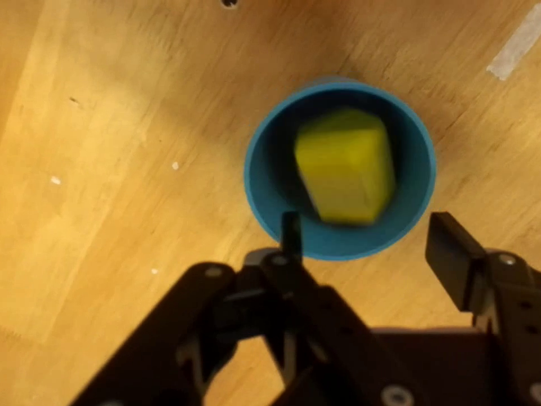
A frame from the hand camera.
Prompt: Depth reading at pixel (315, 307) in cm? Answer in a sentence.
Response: In this image, the depth of pixel (315, 307) is roughly 9.3 centimeters.

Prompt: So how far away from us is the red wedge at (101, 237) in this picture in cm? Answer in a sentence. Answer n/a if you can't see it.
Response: n/a

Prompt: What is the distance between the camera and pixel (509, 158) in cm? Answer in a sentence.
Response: The distance between the lens and pixel (509, 158) is 24.7 centimeters.

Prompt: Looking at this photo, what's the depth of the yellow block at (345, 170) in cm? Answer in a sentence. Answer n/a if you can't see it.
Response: The depth of the yellow block at (345, 170) is 18.3 centimeters.

